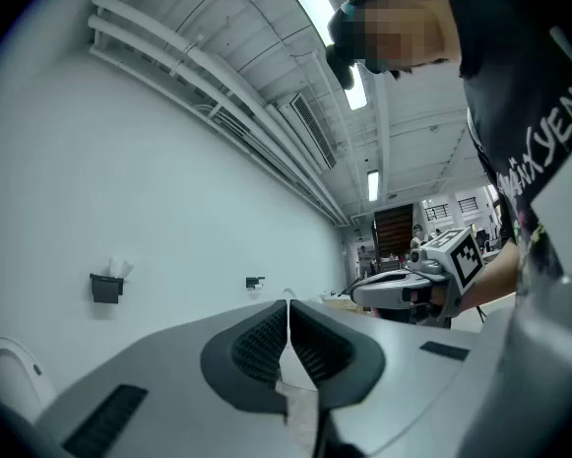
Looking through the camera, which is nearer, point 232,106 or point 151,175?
point 151,175

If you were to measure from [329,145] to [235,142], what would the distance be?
1.255 m

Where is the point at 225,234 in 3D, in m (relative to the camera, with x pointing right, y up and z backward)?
(-0.534, -0.054, -1.267)

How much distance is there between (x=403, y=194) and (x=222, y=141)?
4.198 metres

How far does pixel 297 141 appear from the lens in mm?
1667

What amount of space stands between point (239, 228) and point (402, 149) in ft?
9.133

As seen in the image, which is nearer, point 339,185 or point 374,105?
point 374,105

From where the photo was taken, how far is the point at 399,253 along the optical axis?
13.852 ft

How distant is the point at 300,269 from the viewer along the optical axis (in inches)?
90.19

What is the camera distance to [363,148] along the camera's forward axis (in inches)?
81.48

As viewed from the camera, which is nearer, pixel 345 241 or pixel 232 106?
pixel 232 106

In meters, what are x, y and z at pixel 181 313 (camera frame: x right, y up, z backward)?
(-0.690, -0.566, -0.790)

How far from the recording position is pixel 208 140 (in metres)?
1.248

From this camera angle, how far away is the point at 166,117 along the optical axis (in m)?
0.872

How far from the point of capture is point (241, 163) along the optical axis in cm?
162.6

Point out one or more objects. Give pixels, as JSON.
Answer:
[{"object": "strip lamp", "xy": [316, 1]}]

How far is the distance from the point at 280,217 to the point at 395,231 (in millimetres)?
4243

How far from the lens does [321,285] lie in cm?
287.8
